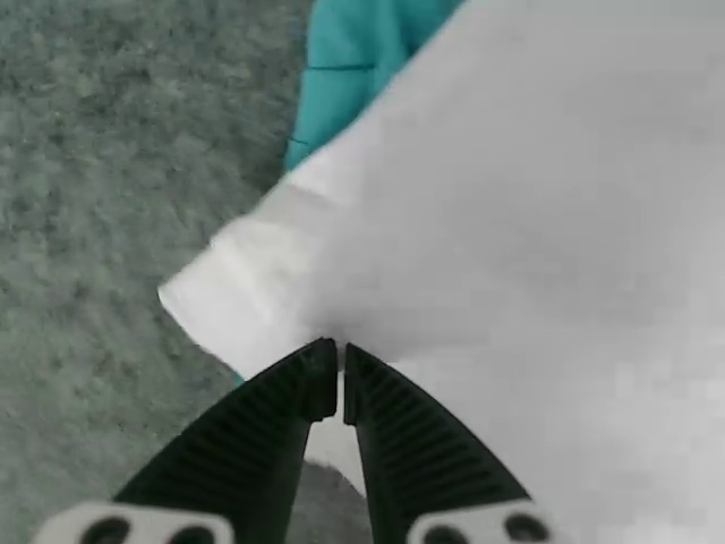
Say how far the spot at pixel (x=122, y=269) is from the white shirt at (x=521, y=228). [millimeters] Number only. -> 133
How much more distant from the viewpoint is the spot at pixel (x=122, y=269) than the spot at pixel (x=429, y=160) in millimeters? Number only. -> 32
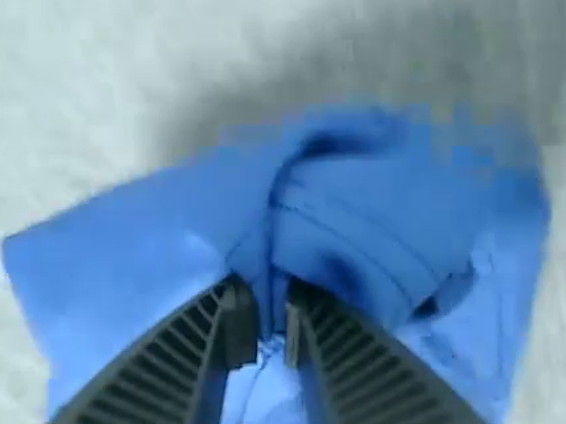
Say how far the spot at pixel (x=127, y=145) is from the spot at pixel (x=206, y=3). [millimeters] Number only. -> 72
How much more distant from the viewpoint is the spot at pixel (x=127, y=145) than the spot at pixel (x=560, y=33) in millimeters? Number only. -> 63
